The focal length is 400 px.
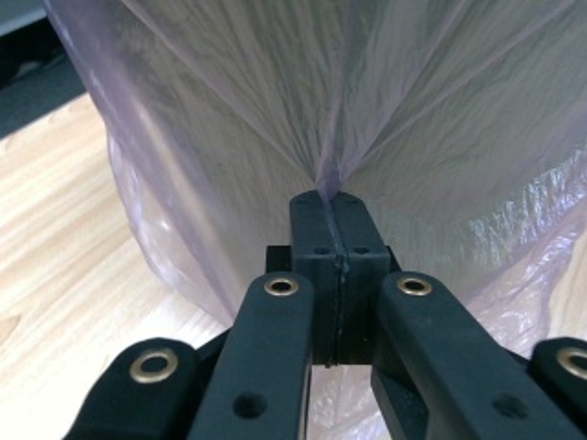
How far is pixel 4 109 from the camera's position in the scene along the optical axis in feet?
5.281

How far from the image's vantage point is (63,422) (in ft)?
0.594

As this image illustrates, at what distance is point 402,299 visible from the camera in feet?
0.240

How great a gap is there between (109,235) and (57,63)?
78.50 inches

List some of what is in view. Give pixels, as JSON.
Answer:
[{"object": "bag", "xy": [380, 138]}]

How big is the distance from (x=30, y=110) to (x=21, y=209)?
1635mm

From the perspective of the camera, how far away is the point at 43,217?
27.0cm

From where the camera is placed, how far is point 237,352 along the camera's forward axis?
2.30 inches

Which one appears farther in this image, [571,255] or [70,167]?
[70,167]

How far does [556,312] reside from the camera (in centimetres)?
19.6

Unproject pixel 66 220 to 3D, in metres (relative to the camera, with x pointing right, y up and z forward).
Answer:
(-0.152, -0.001, 0.265)

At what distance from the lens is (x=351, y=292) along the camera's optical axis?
0.281 feet

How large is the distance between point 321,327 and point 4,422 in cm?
18.5

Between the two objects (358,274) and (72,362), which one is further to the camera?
(72,362)

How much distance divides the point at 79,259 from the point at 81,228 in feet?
0.088

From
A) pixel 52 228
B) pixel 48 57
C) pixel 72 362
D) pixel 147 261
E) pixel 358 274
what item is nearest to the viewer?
pixel 358 274

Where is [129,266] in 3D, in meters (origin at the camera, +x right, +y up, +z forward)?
(-0.098, -0.028, 0.236)

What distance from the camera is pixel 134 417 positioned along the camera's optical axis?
49 mm
